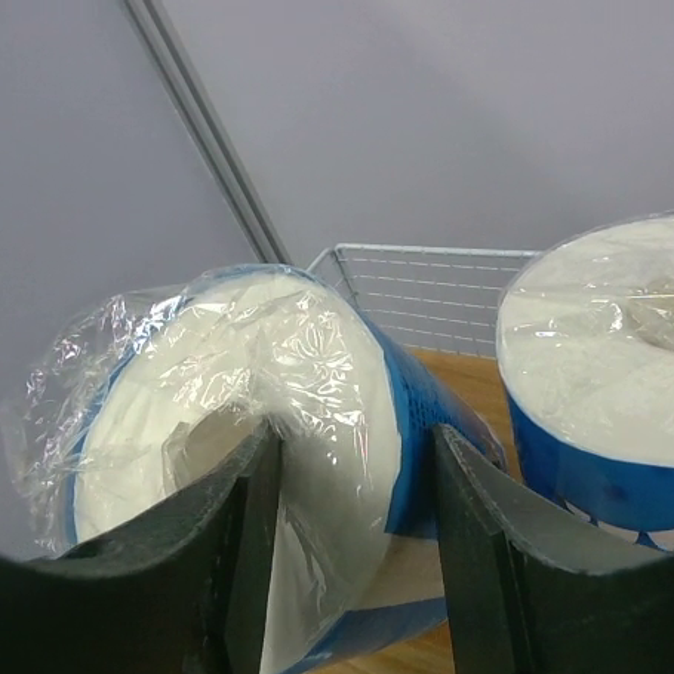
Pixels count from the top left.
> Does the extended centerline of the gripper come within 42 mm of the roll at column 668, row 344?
No.
